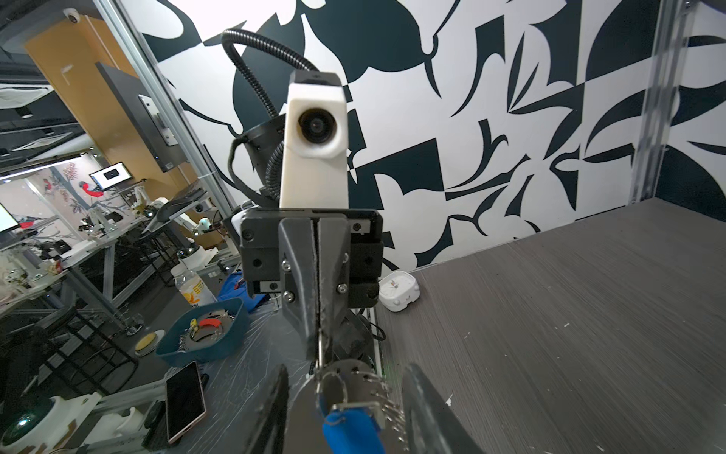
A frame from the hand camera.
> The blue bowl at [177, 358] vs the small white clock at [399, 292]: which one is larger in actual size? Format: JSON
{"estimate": "blue bowl"}
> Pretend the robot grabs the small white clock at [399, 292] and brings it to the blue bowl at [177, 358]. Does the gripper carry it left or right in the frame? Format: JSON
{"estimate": "left"}
